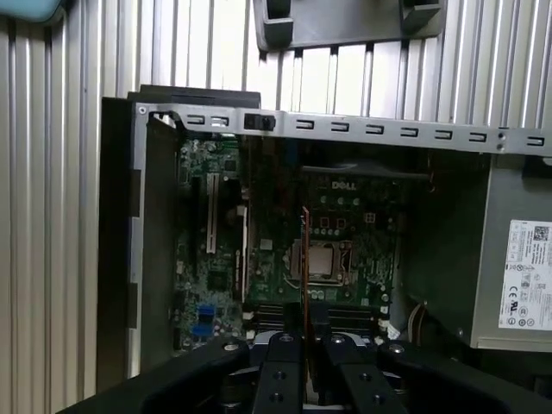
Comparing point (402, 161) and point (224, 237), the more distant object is point (224, 237).
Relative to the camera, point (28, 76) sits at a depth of 379 mm.
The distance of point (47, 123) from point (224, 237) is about 241 mm.
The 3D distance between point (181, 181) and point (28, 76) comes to 211 mm.
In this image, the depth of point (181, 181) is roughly 374 mm.
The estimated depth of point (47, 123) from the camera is 384 mm.
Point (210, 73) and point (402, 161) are 244 mm apart.
